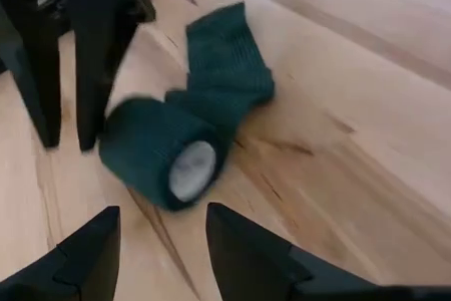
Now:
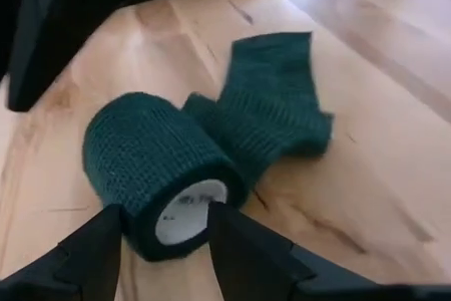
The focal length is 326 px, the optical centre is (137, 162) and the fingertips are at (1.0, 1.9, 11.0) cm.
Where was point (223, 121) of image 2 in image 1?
[196, 96]
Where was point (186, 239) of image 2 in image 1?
[195, 191]
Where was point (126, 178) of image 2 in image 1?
[137, 162]
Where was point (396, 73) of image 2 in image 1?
[314, 15]
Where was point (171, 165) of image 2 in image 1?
[167, 144]
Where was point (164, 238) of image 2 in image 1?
[178, 194]
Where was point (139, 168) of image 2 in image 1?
[144, 153]
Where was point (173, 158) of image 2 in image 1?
[167, 139]
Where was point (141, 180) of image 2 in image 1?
[148, 161]
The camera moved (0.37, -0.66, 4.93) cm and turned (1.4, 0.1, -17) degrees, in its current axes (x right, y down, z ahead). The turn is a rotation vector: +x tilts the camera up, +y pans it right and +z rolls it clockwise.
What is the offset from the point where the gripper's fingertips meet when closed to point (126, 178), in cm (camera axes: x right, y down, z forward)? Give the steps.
Match in image 1: (137, 162)
Lens distortion: small
With the camera's turn undone = (137, 162) rotated by (-1.4, -0.1, 17) degrees = (135, 170)
Parallax in x = 135 - 126 = 9 px, too small to triangulate
Depth by eye: about 11.4 cm
Right of the camera = (x - centre x) * depth / focal length = (126 - 137) * 11.4 / 326 = -0.4 cm
Down from the camera = (y - centre y) * depth / focal length = (178 - 162) * 11.4 / 326 = 0.6 cm
From the fingertips = (right, down, depth) - fingertips = (-0.4, 0.6, 11.4) - (1.0, 1.9, 11.0) = (-1.4, -1.3, 0.4) cm
Between the fingers? maybe
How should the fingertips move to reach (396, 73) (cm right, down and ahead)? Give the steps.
Match in image 1: (314, 15)
Lens distortion: small
With the camera's turn undone = (314, 15) rotated by (-1.4, -0.1, 17) degrees = (345, 82)
Parallax in x = 345 - 396 = -51 px
Pixels from centre = 345 - 137 = 208 px
Depth = (focal length * move right - pixels from centre * move ahead) / parallax = (326 * 0.37 - 208 * 4.93) / (-51) = (120.62 - 1025.44) / (-51) = -904.82 / (-51) = 17.7 cm
Right of the camera: about 14.2 cm
Down from the camera: about -4.9 cm
From the fingertips = (right, down, depth) - fingertips = (14.2, -4.9, 17.7) - (1.0, 1.9, 11.0) = (13.2, -6.8, 6.7) cm
Between the fingers? no
